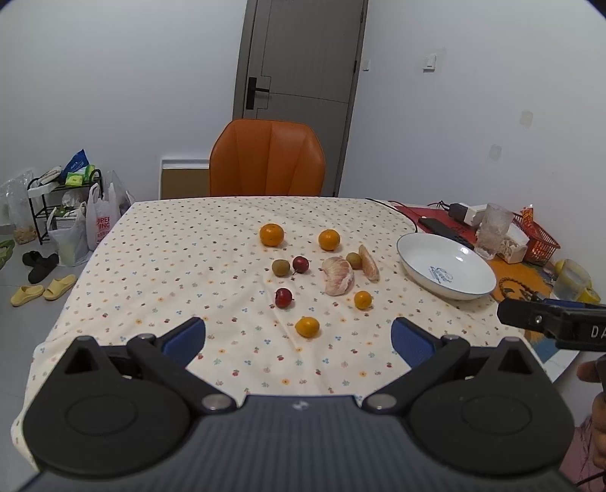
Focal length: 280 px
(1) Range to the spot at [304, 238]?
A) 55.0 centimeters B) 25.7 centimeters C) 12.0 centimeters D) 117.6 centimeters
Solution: A) 55.0 centimeters
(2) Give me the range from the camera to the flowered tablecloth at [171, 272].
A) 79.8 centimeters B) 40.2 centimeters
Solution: B) 40.2 centimeters
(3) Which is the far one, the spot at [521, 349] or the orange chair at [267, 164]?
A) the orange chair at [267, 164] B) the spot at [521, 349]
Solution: A) the orange chair at [267, 164]
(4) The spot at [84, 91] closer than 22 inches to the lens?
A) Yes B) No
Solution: B) No
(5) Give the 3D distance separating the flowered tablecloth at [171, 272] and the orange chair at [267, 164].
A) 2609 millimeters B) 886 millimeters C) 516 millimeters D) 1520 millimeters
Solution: B) 886 millimeters
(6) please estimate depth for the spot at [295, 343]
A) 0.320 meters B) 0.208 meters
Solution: A) 0.320 meters
